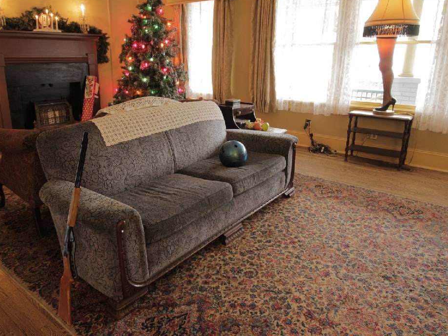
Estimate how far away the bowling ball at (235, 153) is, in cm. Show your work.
Edge pixels: (218, 153), (248, 153)
Actual size: about 23.9 cm
Apparent size = 248 - 218 = 30 px
Focal length: about 320 px
Depth = focal length * actual size / apparent size = 320 * 23.9 / 30 = 254.9 cm
